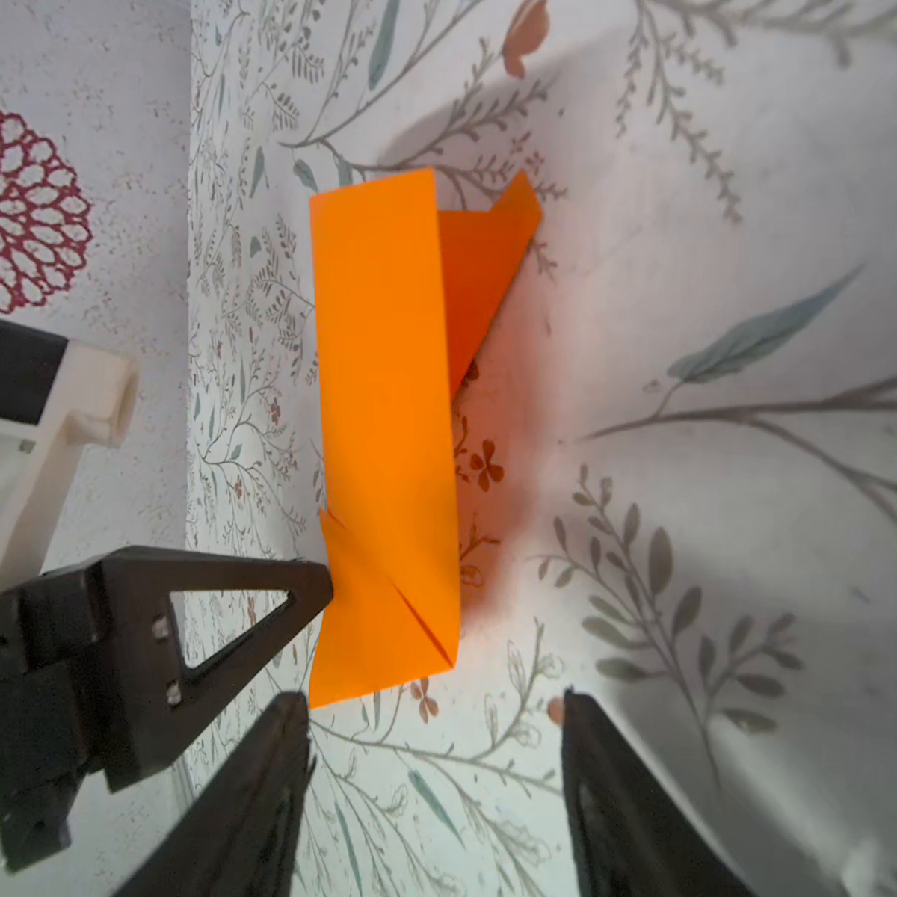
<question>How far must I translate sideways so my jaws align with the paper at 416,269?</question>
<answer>3mm left</answer>
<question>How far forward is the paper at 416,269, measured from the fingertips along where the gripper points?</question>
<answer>roughly 57mm</answer>
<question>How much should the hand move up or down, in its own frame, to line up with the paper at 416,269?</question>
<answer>68mm up</answer>
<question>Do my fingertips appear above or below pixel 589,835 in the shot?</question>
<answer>above</answer>
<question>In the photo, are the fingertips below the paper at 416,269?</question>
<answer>yes</answer>
